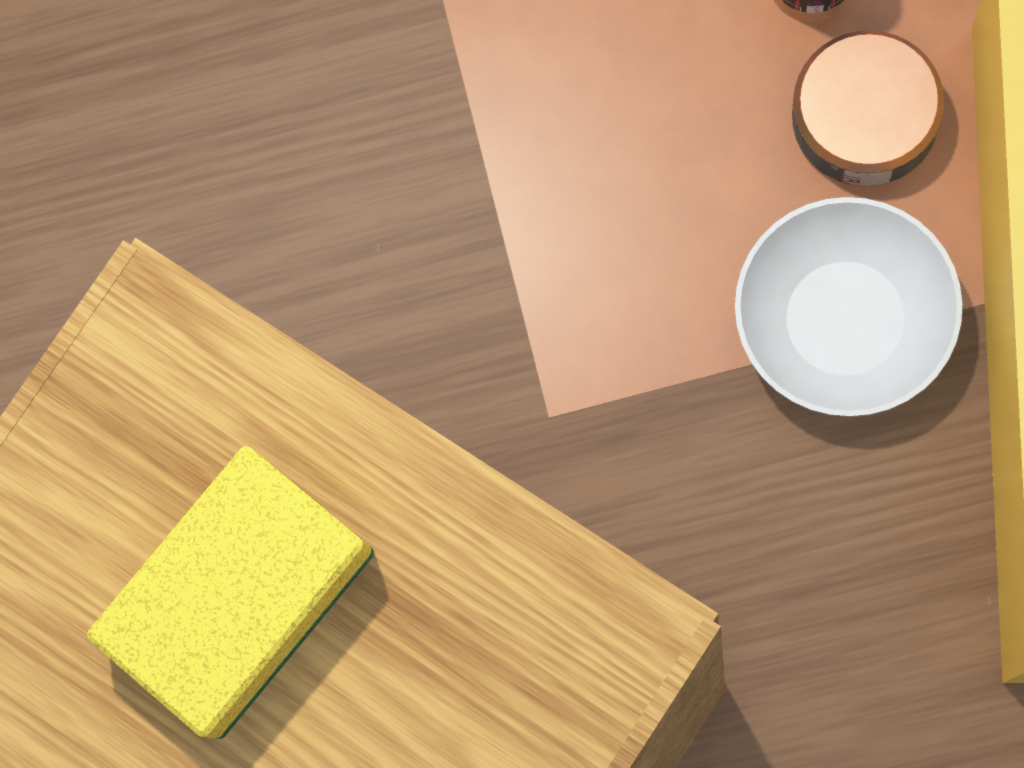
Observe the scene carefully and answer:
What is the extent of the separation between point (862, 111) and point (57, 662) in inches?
23.61

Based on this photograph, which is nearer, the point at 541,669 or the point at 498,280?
the point at 541,669

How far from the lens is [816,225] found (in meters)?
1.213

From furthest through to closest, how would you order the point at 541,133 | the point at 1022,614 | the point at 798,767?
the point at 541,133 → the point at 798,767 → the point at 1022,614

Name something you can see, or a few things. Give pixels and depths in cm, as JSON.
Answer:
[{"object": "can", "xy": [867, 108], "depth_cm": 121.0}]

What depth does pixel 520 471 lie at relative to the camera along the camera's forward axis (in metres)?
1.225

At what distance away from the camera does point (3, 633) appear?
0.826m

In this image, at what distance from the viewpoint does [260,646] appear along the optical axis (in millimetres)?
786

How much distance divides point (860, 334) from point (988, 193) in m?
0.106

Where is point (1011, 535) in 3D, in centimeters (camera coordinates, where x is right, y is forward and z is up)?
(26.3, 112.3, -8.0)

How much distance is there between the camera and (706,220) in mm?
1243

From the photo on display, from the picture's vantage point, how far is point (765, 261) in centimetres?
121.0

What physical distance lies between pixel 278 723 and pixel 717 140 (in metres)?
0.561

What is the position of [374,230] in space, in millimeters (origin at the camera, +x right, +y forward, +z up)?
(-81, 1263, 91)

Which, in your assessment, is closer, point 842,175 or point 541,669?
point 541,669

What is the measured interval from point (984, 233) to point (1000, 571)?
0.631ft

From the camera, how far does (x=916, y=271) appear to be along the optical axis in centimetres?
120.9

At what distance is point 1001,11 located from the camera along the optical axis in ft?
3.692
